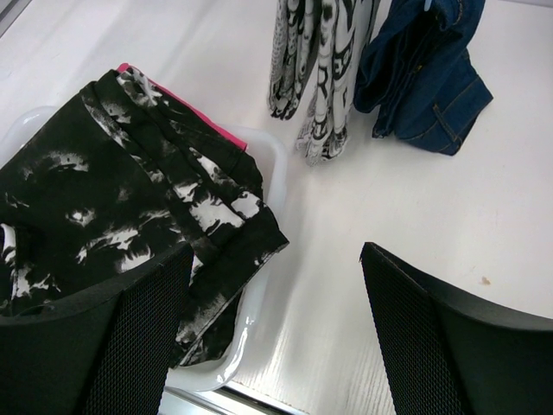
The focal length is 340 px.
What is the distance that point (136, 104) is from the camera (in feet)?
1.100

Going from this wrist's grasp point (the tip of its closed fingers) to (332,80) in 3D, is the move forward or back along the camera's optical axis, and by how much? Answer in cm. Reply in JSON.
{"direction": "forward", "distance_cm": 12.9}

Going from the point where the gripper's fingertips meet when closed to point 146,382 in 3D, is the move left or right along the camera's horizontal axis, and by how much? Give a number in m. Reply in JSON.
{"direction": "left", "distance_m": 0.039}

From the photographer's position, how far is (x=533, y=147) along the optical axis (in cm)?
45.9

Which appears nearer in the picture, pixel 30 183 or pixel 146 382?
pixel 146 382

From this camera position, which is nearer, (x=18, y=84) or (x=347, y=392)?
(x=347, y=392)

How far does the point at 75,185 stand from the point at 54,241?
2.40 inches

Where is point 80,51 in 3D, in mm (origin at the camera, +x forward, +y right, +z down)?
(605, -361, -286)

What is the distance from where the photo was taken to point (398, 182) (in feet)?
1.487

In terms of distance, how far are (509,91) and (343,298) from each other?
15.78 inches

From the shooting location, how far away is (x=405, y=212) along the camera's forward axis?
43.7cm

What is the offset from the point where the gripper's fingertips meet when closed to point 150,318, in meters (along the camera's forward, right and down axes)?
(-0.045, -0.039, 0.017)

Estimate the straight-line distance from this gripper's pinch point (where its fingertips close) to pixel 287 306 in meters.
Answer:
0.272

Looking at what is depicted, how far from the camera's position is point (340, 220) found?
1.441 feet

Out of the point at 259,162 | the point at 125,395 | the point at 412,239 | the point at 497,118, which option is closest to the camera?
the point at 125,395

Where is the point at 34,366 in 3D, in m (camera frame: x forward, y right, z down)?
(0.057, -0.042, 0.027)

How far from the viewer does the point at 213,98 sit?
53.6 cm

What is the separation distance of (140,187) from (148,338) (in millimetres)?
283

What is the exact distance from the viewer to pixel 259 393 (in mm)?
369

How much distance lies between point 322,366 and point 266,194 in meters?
0.201

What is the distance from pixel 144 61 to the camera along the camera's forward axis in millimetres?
581

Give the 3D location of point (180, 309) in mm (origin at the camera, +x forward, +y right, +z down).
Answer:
(135, -40, 40)

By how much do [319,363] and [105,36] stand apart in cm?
65.6

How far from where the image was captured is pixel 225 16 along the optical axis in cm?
61.0

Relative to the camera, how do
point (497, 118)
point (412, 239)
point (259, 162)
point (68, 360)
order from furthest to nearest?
point (497, 118) > point (412, 239) > point (259, 162) > point (68, 360)

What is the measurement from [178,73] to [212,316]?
44.1 cm
